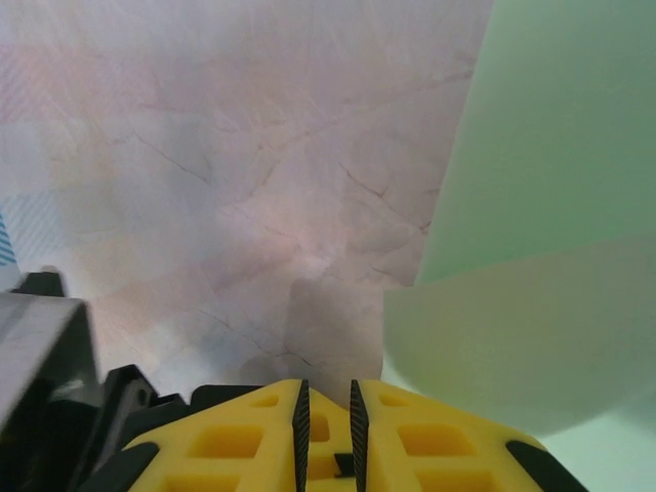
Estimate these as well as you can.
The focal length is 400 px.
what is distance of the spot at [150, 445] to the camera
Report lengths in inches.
2.5
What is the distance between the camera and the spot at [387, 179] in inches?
4.3
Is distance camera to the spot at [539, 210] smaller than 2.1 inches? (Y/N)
N
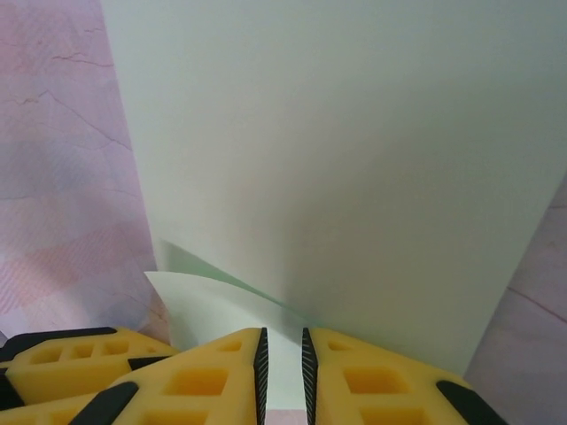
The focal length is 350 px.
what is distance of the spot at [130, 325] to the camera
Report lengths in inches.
6.4
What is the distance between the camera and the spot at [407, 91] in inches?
2.5
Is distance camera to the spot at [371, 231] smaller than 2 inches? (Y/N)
N
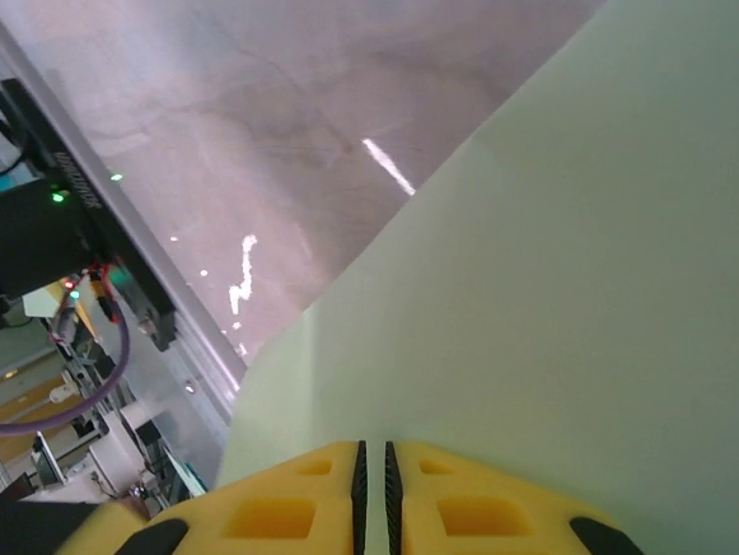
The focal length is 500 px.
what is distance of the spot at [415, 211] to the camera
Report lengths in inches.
3.2
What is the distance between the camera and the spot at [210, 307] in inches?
9.0
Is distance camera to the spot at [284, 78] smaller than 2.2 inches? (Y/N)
N
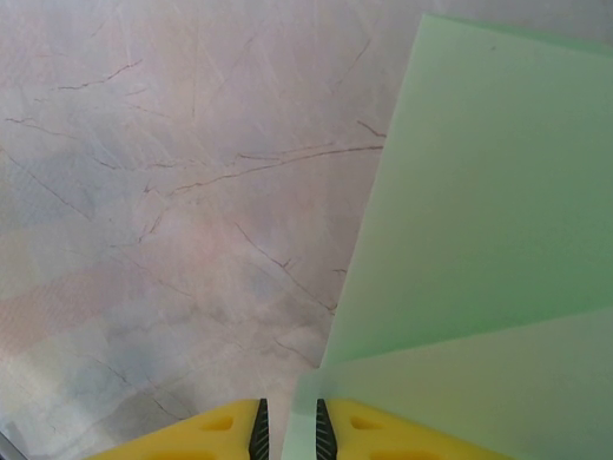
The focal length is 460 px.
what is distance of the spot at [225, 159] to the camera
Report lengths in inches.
4.2
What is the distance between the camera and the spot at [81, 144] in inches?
5.6
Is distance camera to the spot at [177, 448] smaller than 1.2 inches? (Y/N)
N
